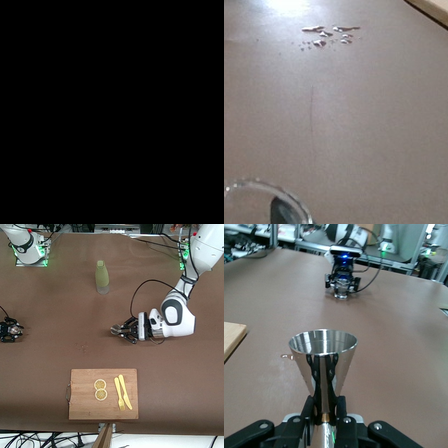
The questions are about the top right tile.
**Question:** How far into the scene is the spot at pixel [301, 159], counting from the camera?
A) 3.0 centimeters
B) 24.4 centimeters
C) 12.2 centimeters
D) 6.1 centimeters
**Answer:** B

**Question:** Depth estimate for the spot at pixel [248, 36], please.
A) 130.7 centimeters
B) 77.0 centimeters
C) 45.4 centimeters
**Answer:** C

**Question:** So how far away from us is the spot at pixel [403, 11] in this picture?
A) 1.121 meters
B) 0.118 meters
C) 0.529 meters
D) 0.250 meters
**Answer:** C

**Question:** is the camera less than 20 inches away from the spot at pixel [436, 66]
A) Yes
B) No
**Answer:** A

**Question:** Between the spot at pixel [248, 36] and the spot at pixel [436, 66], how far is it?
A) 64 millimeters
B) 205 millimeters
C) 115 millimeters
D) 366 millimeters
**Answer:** B

